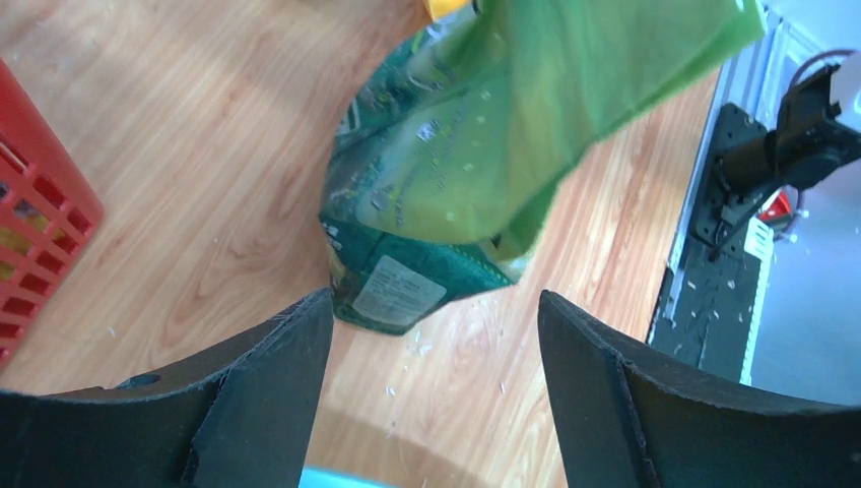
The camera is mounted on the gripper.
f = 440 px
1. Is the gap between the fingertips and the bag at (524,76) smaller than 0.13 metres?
Yes
